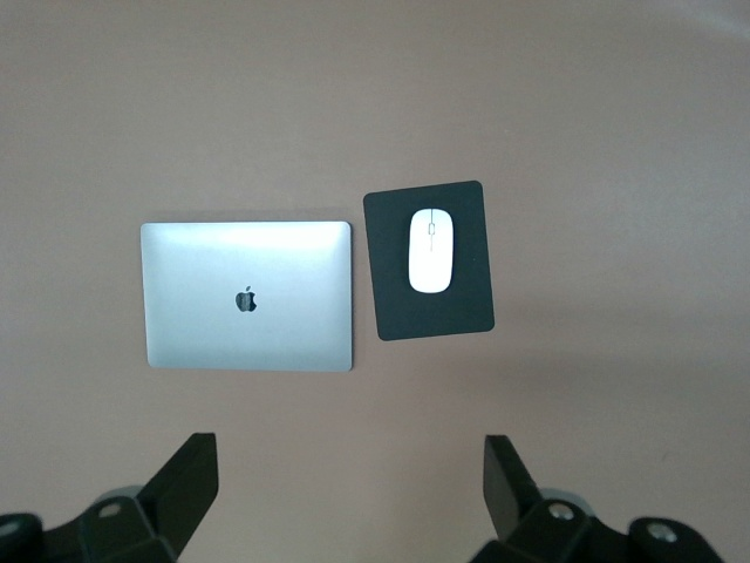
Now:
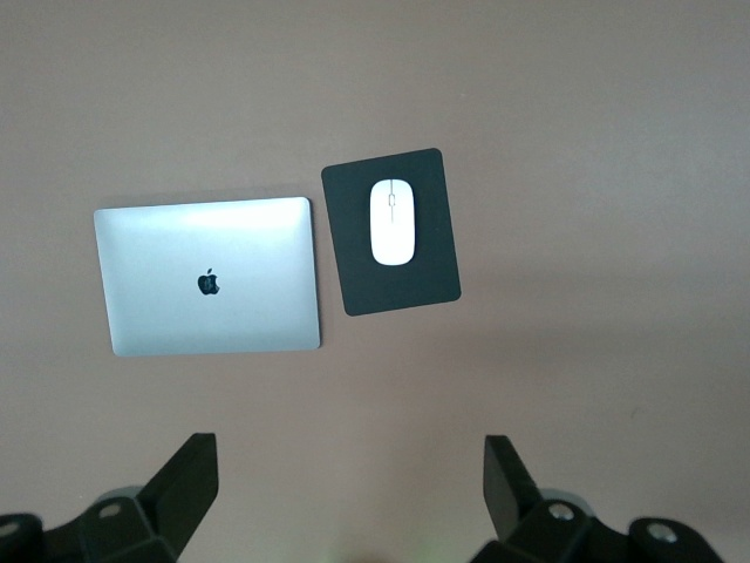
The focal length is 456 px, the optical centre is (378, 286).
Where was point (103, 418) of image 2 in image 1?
[132, 427]
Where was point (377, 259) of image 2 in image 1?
[414, 286]
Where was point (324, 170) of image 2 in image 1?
[366, 196]
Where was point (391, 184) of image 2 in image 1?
[432, 214]
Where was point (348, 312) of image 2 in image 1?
[381, 337]
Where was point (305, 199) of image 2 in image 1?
[346, 224]
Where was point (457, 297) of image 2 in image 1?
[490, 328]
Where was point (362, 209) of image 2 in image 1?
[402, 236]
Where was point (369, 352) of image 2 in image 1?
[400, 377]
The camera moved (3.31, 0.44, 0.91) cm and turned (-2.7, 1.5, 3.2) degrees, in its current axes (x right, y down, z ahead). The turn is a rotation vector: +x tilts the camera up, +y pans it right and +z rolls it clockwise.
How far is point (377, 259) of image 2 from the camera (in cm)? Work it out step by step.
In image 1: (414, 286)
Lens distortion: small
Corrected for the turn = (414, 286) rotated by (2.7, -1.5, -3.2) degrees = (401, 263)
Disparity in x = 401 - 377 = 24 px
Pixels from centre = 401 - 378 = 23 px
Depth = (focal length × move right - pixels from centre × move ahead) / disparity = (456 × 3.31 - 23 × 0.91) / 24 = (1509.36 - 20.93) / 24 = 1488.43 / 24 = 62.0 cm
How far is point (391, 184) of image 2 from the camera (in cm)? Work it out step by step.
In image 1: (432, 214)
Lens distortion: small
Corrected for the turn = (432, 214) rotated by (2.7, -1.5, -3.2) degrees = (416, 189)
Disparity in x = 416 - 391 = 25 px
Pixels from centre = 416 - 378 = 38 px
Depth = (focal length × move right - pixels from centre × move ahead) / disparity = (456 × 3.31 - 38 × 0.91) / 25 = (1509.36 - 34.58) / 25 = 1474.78 / 25 = 59.0 cm
